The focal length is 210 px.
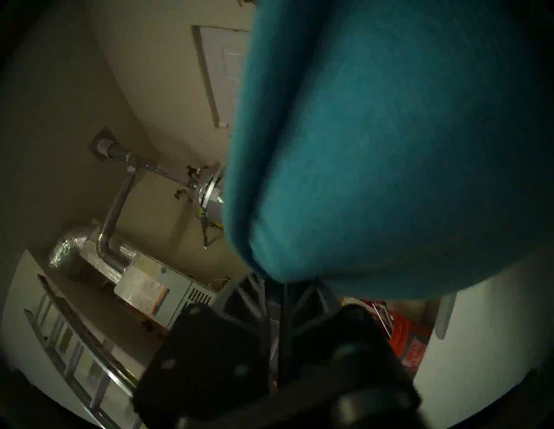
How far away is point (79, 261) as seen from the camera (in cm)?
170.9

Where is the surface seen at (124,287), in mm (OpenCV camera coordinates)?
(-1055, 516, 1325)

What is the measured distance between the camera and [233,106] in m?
1.539

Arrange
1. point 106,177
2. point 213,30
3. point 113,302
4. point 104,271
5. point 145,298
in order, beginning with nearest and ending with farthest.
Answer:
point 213,30
point 145,298
point 104,271
point 113,302
point 106,177

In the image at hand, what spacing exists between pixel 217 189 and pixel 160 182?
116.6 centimetres

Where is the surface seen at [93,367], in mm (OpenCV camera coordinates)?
(-1197, 1014, 1025)

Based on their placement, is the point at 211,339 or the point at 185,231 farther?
the point at 185,231

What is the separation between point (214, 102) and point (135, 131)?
4.196 feet

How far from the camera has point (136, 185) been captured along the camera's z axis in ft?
8.169

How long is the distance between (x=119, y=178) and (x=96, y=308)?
1.463 metres

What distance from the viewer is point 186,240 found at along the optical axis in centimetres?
223.0

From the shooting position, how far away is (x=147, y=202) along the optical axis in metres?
2.397

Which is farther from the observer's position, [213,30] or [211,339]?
[213,30]

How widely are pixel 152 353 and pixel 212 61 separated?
2.063 m

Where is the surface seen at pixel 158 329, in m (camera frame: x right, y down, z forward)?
(-1.060, 1.052, 1.734)

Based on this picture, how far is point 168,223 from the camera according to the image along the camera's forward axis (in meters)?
2.307

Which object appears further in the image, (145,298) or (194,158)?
(194,158)

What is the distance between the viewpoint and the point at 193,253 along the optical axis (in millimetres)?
2163

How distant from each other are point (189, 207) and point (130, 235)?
73.1cm

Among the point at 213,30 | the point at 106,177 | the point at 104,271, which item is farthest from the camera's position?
the point at 106,177

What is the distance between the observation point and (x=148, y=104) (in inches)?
73.23

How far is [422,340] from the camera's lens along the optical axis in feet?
3.186

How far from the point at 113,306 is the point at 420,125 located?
8.091ft
